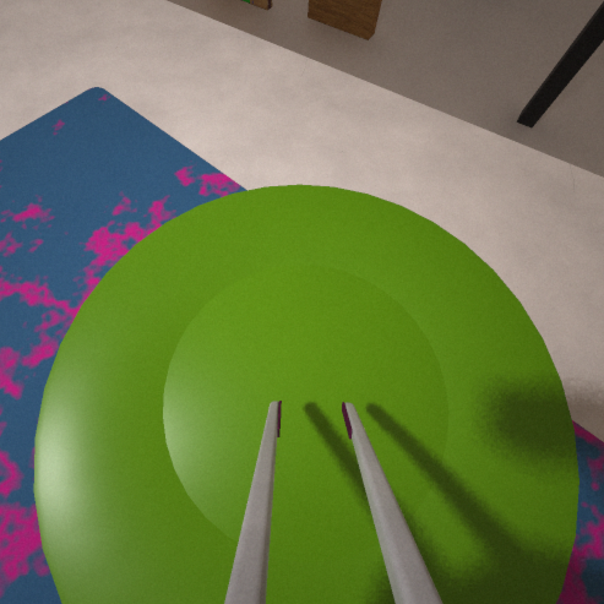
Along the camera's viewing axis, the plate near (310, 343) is 18.1 centimetres out.
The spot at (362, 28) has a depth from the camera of 184.4 centimetres.
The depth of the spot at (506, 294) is 19.0 centimetres.
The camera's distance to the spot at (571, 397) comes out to 18.5 centimetres.
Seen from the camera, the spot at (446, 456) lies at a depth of 16.2 centimetres.
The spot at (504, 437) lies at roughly 16.2 centimetres from the camera.
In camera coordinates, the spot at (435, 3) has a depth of 207.8 centimetres.
